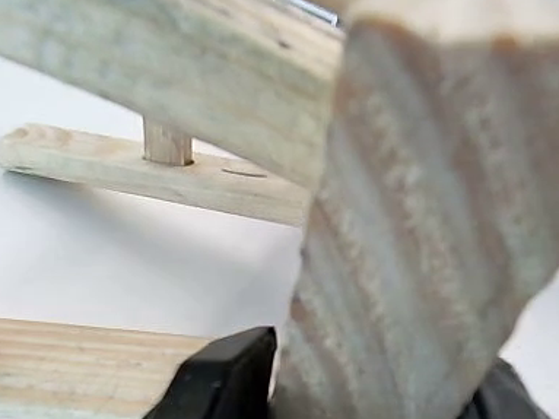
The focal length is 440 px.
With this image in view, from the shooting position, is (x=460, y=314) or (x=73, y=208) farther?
(x=73, y=208)

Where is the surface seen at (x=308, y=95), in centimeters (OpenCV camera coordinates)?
(0.4, -1.6, 6.6)

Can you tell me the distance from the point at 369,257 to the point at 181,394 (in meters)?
0.04

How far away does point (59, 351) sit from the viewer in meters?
0.12

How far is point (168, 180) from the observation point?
0.27m

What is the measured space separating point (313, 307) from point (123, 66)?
0.136 ft

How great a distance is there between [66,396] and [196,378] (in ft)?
0.18

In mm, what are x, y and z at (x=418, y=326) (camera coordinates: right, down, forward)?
(18, 15, 56)

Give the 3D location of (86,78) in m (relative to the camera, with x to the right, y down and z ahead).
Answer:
(-0.026, -0.017, 0.071)

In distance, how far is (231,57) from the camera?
66 mm

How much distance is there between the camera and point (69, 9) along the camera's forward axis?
0.07 meters

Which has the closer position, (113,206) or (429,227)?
(429,227)

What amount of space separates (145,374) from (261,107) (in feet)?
0.25

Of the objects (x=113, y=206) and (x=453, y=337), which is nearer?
(x=453, y=337)

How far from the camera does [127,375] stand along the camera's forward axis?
0.362 feet

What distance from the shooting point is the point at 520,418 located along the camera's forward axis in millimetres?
54

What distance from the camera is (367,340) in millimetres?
58

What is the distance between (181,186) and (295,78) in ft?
0.67

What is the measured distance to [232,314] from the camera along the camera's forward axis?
0.819ft

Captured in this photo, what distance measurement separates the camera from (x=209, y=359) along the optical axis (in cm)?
7.2

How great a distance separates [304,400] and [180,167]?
0.22 meters
